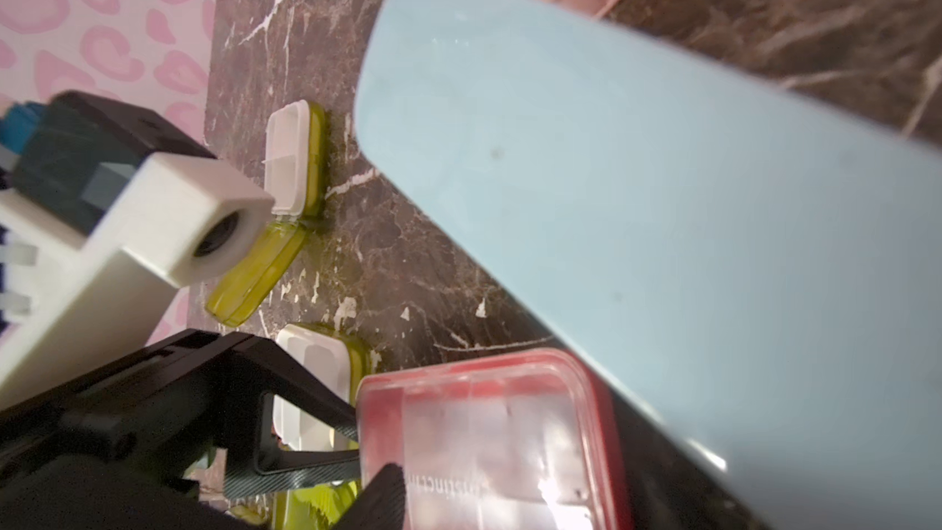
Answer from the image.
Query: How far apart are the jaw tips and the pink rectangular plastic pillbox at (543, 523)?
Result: approx 1.1 cm
